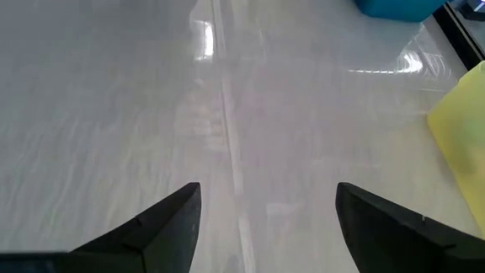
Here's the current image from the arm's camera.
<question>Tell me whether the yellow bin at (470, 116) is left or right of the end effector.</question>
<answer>right</answer>
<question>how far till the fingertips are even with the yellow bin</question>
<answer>roughly 0.143 m</answer>
